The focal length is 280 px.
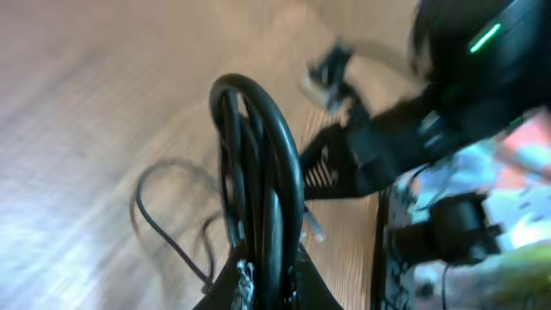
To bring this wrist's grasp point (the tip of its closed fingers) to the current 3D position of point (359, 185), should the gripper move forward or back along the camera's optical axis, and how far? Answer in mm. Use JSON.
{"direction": "forward", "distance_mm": 113}

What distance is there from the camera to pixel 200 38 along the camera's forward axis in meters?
0.432

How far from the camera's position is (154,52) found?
0.365 m

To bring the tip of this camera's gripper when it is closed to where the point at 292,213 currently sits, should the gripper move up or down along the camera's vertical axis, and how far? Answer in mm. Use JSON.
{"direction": "up", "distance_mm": 18}

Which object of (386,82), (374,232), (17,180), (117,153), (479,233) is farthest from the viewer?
(386,82)

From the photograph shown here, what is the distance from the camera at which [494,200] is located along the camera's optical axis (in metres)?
0.362

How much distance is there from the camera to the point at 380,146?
20.6cm

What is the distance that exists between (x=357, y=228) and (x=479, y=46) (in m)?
0.350

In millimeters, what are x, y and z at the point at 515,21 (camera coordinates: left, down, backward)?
(-132, -74, -153)

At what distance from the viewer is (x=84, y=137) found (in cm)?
26.7

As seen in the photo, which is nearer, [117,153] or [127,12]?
[117,153]

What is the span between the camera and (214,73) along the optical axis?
41.7cm

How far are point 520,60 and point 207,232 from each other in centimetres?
29.3

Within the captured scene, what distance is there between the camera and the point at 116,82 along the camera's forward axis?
1.025ft

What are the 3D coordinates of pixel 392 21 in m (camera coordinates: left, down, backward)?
(-0.306, -0.355, -0.735)

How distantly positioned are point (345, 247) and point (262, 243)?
37.9 cm

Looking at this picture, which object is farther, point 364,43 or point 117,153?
point 364,43

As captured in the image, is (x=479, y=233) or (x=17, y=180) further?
(x=479, y=233)

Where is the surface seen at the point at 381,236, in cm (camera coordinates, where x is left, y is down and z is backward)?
(-17.5, 13.5, -46.4)

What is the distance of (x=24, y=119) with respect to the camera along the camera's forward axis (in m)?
0.243

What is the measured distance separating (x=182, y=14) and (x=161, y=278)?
14.88 inches

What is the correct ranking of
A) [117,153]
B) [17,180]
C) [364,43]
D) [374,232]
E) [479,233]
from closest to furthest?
1. [17,180]
2. [117,153]
3. [479,233]
4. [374,232]
5. [364,43]

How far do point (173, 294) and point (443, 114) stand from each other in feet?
0.892

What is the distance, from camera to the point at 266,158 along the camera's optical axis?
0.263 ft

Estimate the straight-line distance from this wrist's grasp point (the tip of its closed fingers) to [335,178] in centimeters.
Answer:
14.1

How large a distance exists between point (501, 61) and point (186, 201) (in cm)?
28.8

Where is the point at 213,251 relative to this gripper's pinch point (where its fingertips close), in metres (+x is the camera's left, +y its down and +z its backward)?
(0.066, 0.068, -0.199)
